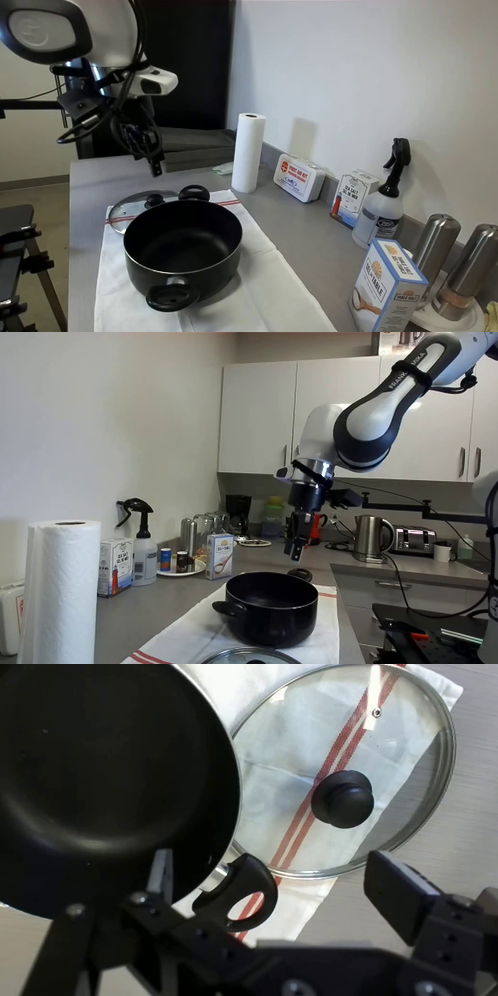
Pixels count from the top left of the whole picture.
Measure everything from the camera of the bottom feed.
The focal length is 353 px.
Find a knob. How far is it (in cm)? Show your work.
Location: (347, 801)
Edge pixels: (342, 770), (342, 828)
Span in pixels = 828 − 770 = 58 px
Physical span ≈ 5.7 cm
Depth = focal length × physical span ÷ span in pixels = 353 × 5.7 ÷ 58 = 34.7 cm
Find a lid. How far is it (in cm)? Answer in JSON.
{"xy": [315, 757], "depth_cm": 36.6}
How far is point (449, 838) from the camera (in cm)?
43.1
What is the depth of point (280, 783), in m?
0.379
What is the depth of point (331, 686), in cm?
33.1
